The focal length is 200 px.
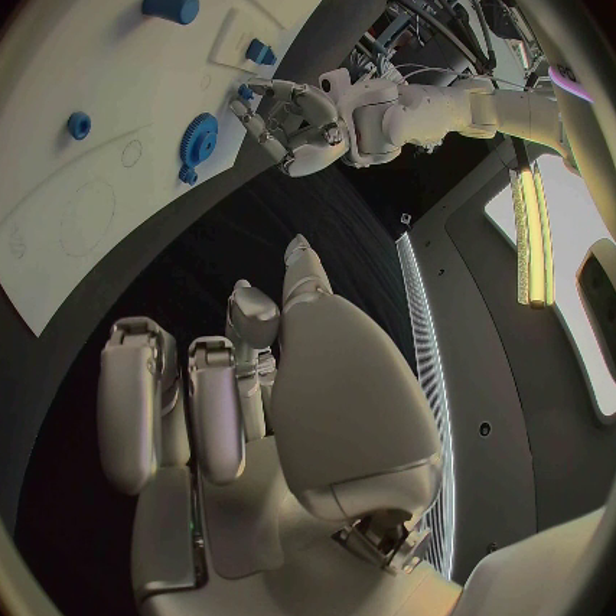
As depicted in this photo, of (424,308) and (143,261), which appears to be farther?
(424,308)

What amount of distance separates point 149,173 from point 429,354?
2319 millimetres

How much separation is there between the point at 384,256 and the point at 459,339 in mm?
1174

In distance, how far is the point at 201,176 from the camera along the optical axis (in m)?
0.263

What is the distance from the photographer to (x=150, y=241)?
237 millimetres

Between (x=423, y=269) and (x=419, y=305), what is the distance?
47.9cm

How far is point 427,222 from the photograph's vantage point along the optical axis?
2.697 m

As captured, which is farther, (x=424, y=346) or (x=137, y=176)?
(x=424, y=346)

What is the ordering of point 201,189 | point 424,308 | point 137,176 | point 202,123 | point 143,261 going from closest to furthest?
point 137,176 → point 202,123 → point 143,261 → point 201,189 → point 424,308

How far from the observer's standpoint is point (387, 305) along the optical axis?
5.980 ft

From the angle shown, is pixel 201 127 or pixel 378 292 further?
pixel 378 292

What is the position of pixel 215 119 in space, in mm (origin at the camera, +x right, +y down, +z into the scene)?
(-113, -195, 186)

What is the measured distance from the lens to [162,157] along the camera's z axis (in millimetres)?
154

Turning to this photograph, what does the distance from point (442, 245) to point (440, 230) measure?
29.6 centimetres

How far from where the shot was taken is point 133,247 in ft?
0.653

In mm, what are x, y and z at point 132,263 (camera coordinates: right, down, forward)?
(-253, -56, 208)

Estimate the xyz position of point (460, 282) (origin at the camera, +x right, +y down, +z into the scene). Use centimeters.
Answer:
(179.1, -26.0, 187.6)

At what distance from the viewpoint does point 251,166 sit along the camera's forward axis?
0.506m

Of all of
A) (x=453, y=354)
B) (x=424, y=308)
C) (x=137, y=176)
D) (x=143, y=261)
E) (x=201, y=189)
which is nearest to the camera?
(x=137, y=176)

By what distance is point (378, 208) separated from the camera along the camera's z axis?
2.778m

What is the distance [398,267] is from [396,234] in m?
0.686

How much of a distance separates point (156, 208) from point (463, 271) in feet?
8.784

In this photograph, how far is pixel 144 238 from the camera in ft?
0.723
